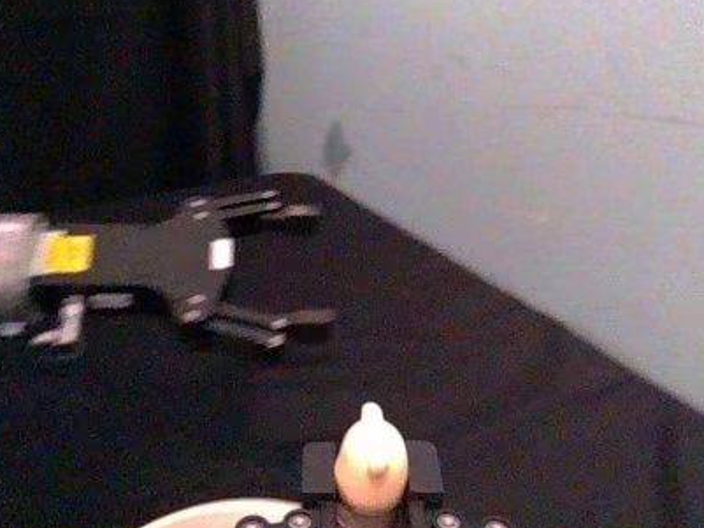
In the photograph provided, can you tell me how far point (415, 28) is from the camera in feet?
2.070

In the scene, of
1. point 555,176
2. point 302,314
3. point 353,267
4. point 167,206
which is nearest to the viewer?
point 302,314

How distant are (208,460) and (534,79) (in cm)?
35.6

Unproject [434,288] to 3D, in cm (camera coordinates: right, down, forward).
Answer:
(7.1, 2.1, 60.2)

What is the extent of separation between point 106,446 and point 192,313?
142 millimetres

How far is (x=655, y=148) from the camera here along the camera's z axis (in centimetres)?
44.4

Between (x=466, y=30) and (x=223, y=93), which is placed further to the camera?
(x=223, y=93)

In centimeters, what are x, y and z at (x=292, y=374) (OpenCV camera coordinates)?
(-4.2, 7.8, 49.0)

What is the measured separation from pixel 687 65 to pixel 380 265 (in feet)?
1.031

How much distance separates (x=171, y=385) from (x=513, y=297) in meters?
0.289

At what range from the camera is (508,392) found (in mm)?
469

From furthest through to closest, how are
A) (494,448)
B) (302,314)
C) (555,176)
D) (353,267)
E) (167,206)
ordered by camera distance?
(167,206) > (353,267) > (555,176) > (494,448) > (302,314)

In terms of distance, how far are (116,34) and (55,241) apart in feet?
2.104

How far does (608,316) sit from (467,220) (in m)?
0.165

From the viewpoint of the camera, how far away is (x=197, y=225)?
0.370 meters

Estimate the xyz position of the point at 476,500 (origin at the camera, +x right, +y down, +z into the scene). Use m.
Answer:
(0.068, 0.129, 0.381)

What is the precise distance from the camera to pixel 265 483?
393mm

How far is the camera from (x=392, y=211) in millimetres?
739

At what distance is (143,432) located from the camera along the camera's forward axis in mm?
430

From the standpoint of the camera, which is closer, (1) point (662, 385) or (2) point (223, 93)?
(1) point (662, 385)

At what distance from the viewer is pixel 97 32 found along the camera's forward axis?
883 millimetres

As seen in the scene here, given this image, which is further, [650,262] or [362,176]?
[362,176]

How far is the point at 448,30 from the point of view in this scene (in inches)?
23.33
